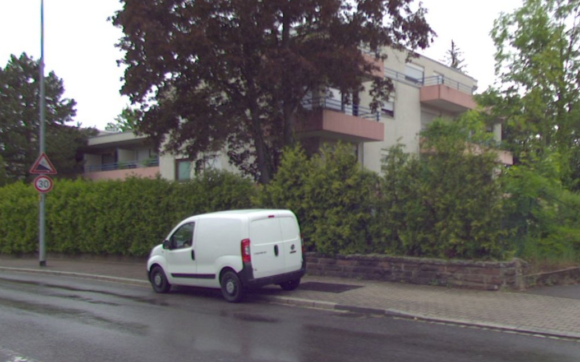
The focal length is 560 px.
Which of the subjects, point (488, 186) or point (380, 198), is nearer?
point (488, 186)

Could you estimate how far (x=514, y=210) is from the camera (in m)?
10.8

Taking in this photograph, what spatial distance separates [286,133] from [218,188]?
7.22m

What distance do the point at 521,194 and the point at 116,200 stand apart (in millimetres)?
14156

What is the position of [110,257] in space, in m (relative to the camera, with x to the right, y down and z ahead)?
(-6.53, 2.78, 21.58)

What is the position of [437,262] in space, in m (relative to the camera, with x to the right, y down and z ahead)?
(3.03, 1.63, 11.16)

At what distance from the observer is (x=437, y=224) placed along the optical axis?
11.8 metres

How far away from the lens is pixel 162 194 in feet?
61.2

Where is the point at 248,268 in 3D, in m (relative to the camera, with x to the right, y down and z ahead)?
(-0.76, 1.59, 10.62)

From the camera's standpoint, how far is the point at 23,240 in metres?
26.9

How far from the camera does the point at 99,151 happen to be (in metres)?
45.1

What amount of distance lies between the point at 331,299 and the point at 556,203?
622cm

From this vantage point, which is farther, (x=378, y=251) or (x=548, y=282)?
(x=378, y=251)

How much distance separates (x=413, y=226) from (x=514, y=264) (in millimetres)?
2473

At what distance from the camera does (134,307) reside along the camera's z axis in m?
19.5

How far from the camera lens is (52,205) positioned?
24552mm

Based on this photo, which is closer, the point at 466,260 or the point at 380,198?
the point at 466,260

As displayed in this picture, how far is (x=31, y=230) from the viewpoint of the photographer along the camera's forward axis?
25926 mm

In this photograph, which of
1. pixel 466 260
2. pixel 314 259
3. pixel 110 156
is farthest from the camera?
pixel 110 156

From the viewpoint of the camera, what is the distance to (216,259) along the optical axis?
11.0 metres

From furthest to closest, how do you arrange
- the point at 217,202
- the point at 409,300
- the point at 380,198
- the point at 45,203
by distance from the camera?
the point at 45,203 > the point at 217,202 > the point at 380,198 > the point at 409,300

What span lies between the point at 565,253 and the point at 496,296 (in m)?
2.59

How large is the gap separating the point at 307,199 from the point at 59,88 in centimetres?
3500
